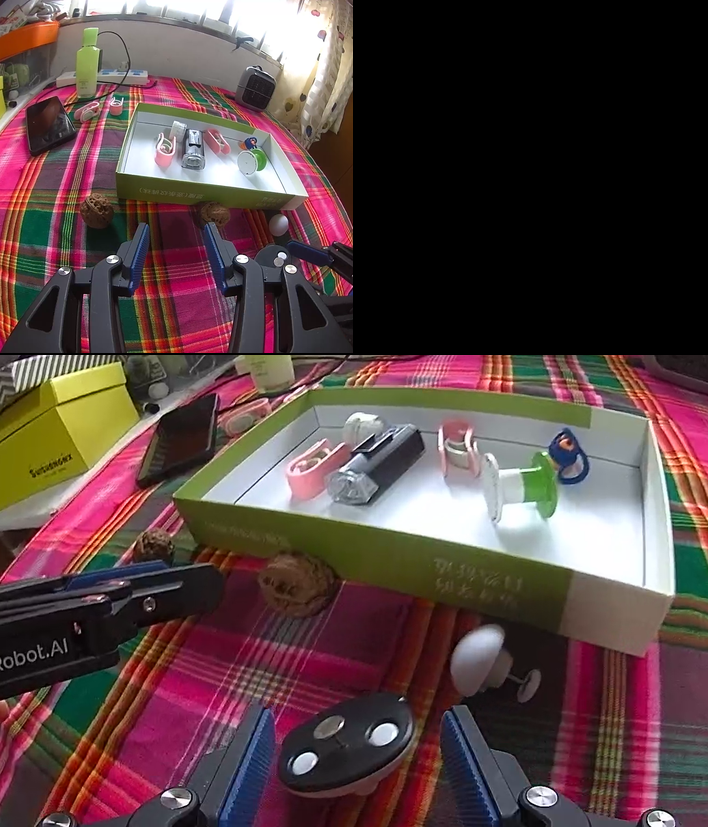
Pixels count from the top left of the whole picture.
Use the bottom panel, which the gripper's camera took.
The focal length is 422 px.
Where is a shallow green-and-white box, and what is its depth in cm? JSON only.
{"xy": [391, 556], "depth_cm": 16.4}
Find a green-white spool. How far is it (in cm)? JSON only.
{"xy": [522, 484], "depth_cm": 17.8}
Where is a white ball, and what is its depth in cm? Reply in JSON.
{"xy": [478, 662], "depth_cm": 12.9}
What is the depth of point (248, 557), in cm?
22.0
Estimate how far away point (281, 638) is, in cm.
18.0
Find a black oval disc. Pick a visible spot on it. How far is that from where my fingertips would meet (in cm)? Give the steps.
Where the fingertips would meet: at (357, 726), depth ~ 12.9 cm
Black oval disc: at (347, 751), depth ~ 11.9 cm
Forward = object depth - fingertip depth = 11.9 - 12.9 = -1.0 cm
Right of the fingertips ~ -0.3 cm
Down from the fingertips ~ 0.5 cm
Distance = sqrt(forward**2 + right**2 + down**2) = sqrt((-1.0)**2 + (-0.3)**2 + 0.5**2) = 1.2 cm
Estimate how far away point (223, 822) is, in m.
0.07
